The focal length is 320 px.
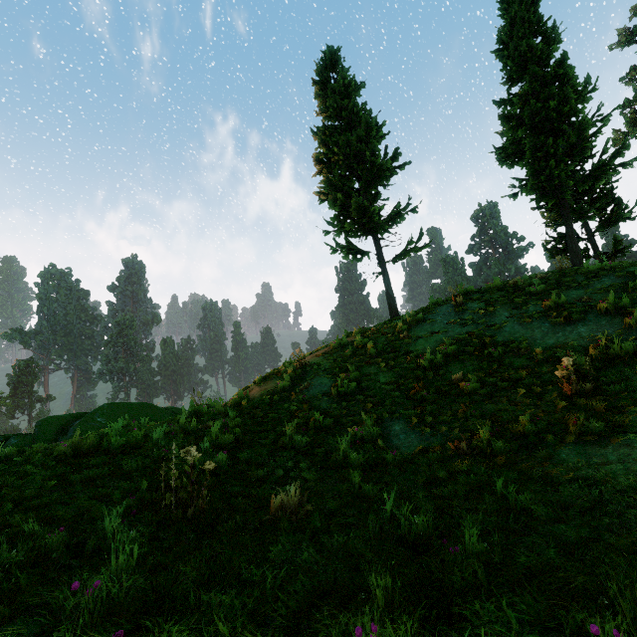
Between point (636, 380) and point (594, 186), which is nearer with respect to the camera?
point (636, 380)

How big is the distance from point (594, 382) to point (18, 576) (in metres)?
7.81

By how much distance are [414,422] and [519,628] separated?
474 cm

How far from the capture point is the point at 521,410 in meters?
5.84

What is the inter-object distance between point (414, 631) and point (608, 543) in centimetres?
190

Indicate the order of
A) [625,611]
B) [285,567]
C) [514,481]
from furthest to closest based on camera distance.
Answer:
1. [514,481]
2. [285,567]
3. [625,611]

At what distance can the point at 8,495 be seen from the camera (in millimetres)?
4012

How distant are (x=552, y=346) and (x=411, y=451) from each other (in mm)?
4809

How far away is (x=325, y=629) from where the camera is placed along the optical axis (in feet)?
5.53

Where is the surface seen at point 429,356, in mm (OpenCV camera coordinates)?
(3038, 1049, 8719)

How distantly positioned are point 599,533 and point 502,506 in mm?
748

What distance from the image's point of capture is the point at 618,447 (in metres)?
3.95

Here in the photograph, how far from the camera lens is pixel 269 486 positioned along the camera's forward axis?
4062mm

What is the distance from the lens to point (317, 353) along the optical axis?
44.0 feet

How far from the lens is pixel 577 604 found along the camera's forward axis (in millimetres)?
1842

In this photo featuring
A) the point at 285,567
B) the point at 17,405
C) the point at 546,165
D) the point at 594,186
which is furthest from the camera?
the point at 17,405

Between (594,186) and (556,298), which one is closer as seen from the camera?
(556,298)

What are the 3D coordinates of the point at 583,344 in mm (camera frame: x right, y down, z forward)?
(5970, 594, 7168)

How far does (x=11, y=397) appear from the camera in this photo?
72.3m

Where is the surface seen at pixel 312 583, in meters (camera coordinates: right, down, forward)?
(-0.04, 1.74, 2.09)

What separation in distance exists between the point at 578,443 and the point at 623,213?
2255 centimetres

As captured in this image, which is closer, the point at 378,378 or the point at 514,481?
the point at 514,481

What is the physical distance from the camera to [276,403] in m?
9.41
